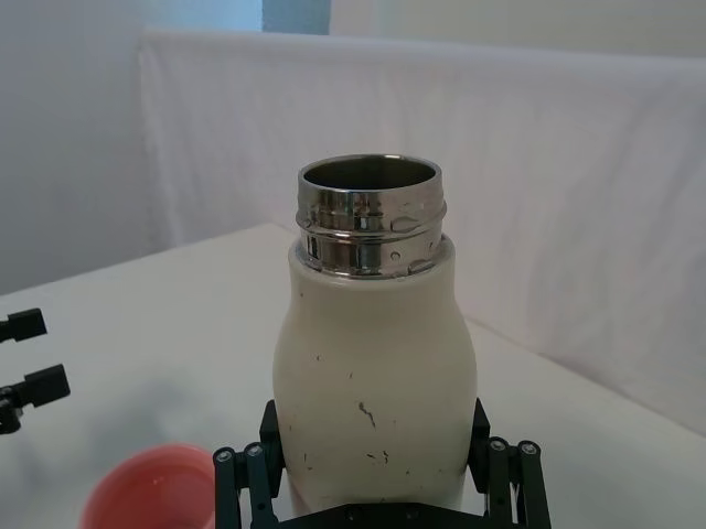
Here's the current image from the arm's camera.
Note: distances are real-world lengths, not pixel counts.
> Q: distance between the point at (140, 255) and the point at (606, 464)? Roughly is fine. Don't use digits.
Ninety-nine centimetres
> How far back from the lens is the point at (660, 382)? Roughly is fine. Don't use digits.
Forty centimetres
> From where this photo was taken, how far away is the point at (88, 51)? Roughly is fine. Don't use digits.
Seventy-nine centimetres
> Give me the range from the camera to the point at (571, 346). Roughly is fine. Don't use digits.
Forty-five centimetres
> In this picture, how far from the camera is the point at (140, 255)? Roughly is fine. Don't use digits.
One hundred two centimetres
> Report the depth value at the point at (440, 51). Roughly is fine. Don't use digits.
Forty-five centimetres
> what is distance between the point at (660, 382) and the point at (88, 51)
Roughly is fine. Don't use digits.
One hundred one centimetres
> Tell me the distance from the viewpoint to the point at (606, 464). Roughly is fine. Don't use digits.
Thirty-five centimetres
